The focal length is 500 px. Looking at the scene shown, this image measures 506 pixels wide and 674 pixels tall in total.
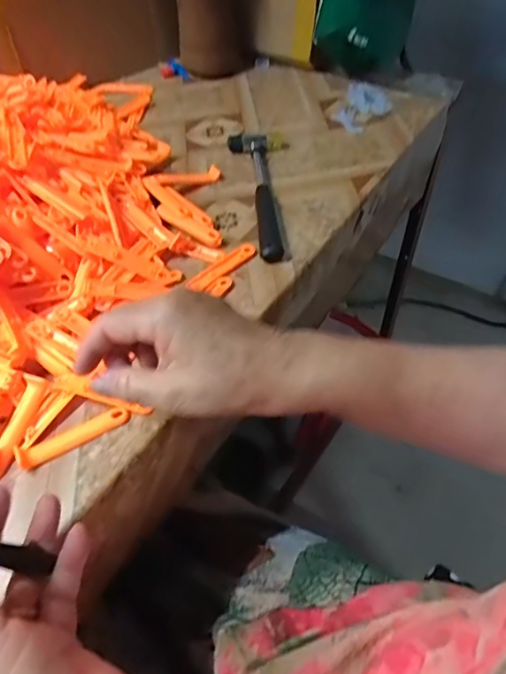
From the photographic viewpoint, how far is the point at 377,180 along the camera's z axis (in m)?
0.568

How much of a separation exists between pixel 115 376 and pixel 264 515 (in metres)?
0.250

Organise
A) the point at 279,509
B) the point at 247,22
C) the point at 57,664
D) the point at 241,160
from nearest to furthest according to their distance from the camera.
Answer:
the point at 57,664, the point at 241,160, the point at 247,22, the point at 279,509

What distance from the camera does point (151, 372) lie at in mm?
285

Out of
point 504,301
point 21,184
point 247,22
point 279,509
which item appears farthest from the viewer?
point 504,301

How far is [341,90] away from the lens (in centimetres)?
75.7

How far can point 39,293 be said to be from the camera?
41.9cm

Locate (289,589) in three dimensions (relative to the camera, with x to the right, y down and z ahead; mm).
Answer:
(30, 206, 407)

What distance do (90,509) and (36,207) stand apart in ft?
0.922

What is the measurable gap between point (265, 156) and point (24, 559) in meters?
0.497

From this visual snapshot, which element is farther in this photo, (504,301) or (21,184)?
(504,301)

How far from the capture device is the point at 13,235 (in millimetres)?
421

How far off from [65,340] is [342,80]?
61.9 centimetres

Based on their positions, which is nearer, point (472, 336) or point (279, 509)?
point (279, 509)

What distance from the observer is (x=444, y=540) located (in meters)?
1.038

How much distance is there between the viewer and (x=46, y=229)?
443 mm

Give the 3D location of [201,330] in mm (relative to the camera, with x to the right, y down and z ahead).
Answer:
(-28, -4, 271)

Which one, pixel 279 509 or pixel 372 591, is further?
pixel 279 509

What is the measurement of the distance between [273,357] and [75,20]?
67.2 centimetres

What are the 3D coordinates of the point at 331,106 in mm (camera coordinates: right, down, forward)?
(111, -326, 705)

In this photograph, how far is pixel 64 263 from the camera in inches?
17.28

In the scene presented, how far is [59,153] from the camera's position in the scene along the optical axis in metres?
0.491

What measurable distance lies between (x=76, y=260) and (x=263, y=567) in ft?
1.027
